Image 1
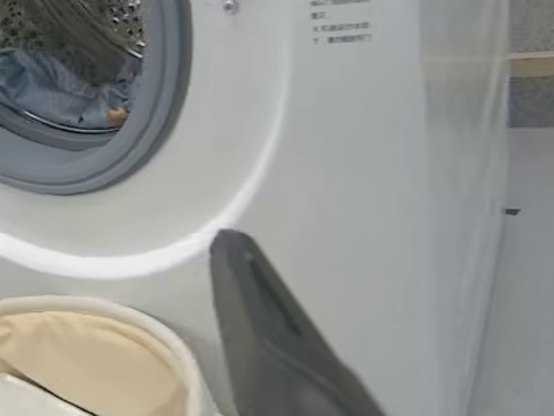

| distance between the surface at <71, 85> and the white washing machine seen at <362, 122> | 33 centimeters. |
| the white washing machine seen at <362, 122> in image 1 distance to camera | 38 centimeters. |
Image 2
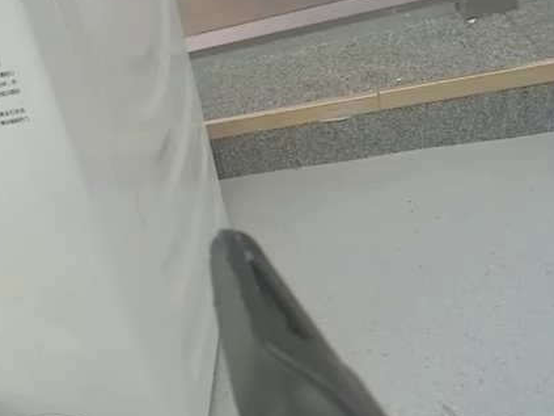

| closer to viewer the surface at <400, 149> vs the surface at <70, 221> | The surface at <70, 221>. |
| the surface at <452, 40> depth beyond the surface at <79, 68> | 76 centimeters. |
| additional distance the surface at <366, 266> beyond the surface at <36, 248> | 45 centimeters. |
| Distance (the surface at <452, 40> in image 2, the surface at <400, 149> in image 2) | 23 centimeters. |
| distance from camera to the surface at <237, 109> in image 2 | 112 centimeters. |
